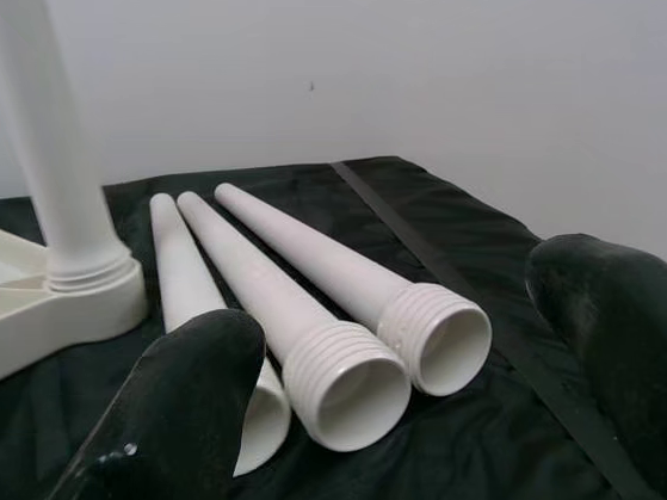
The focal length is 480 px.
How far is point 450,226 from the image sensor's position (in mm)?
416

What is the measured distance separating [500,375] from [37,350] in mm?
244

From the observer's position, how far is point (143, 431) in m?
0.063

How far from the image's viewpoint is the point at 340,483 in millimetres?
189

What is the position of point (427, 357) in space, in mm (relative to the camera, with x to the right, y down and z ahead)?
(47, 53, 236)

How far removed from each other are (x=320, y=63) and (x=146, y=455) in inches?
24.27

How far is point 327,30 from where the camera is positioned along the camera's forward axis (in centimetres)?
60.1

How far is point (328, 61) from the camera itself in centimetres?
61.9

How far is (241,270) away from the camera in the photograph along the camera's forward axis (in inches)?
11.65

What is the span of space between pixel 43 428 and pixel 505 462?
0.209m

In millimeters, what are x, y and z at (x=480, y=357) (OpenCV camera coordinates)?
(72, 53, 235)

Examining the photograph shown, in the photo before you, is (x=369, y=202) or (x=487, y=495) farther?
(x=369, y=202)

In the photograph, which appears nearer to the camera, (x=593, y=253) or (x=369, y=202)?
(x=593, y=253)

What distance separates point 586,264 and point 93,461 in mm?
79

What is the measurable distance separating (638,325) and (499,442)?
159 millimetres

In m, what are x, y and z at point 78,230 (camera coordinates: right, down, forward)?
(-0.137, -0.010, 0.266)

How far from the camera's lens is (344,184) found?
54.0 cm

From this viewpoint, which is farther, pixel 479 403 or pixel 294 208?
pixel 294 208

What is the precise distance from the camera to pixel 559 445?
210mm

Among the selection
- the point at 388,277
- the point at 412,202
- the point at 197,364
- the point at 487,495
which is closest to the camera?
the point at 197,364

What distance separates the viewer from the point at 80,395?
246mm

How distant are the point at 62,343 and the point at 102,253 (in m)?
0.053

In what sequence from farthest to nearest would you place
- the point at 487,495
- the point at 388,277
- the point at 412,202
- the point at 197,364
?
1. the point at 412,202
2. the point at 388,277
3. the point at 487,495
4. the point at 197,364
